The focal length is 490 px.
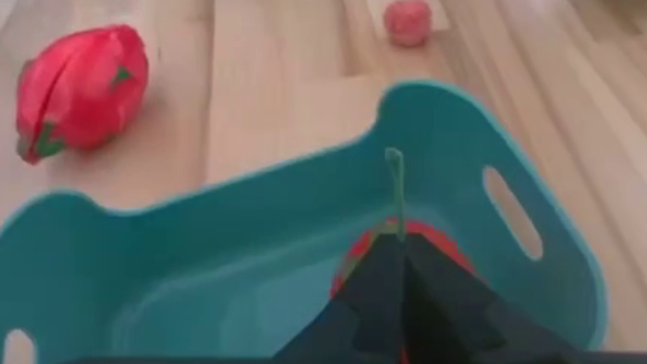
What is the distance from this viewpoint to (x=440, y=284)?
0.079m

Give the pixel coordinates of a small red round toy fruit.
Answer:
(440, 244)

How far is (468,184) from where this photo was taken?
0.170 metres

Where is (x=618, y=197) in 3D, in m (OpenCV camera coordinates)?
(0.119, 0.006, 0.190)

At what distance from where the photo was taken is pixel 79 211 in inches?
6.14

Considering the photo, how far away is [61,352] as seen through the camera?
152mm

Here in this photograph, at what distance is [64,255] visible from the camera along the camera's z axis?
0.155 meters

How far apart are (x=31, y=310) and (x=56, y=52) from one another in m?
0.130

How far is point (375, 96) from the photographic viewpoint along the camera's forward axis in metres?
0.242

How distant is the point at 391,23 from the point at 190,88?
0.112 m

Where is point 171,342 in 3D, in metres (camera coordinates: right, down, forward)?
(-0.053, 0.056, 0.178)

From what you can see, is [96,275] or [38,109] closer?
[96,275]

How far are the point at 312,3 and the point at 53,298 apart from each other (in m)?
0.215

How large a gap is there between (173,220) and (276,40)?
14.2 centimetres

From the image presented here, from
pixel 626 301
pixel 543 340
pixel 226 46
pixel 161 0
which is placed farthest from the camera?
pixel 161 0

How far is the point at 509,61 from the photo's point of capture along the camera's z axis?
0.800ft

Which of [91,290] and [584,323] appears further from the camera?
[91,290]

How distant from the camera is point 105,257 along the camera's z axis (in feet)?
0.558
